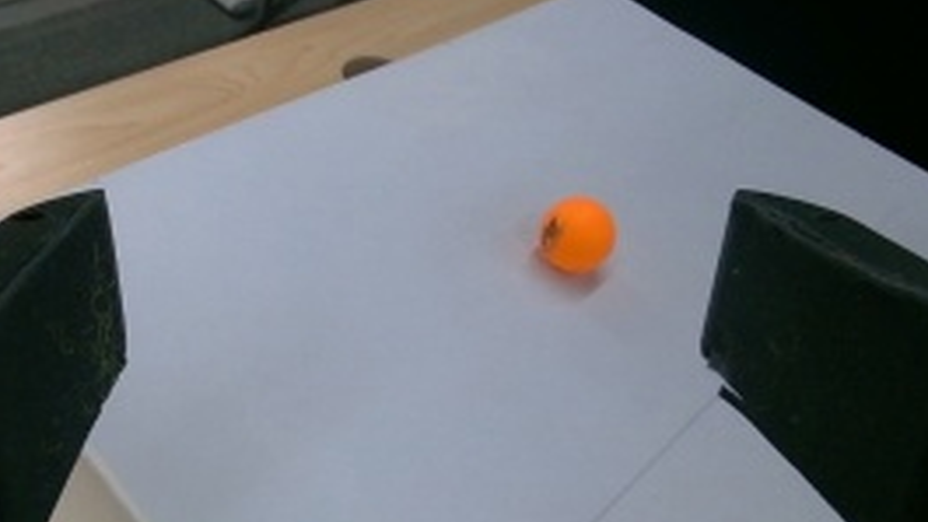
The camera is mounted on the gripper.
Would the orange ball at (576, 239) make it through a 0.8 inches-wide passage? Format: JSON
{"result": false}
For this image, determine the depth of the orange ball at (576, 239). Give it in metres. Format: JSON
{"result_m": 0.393}
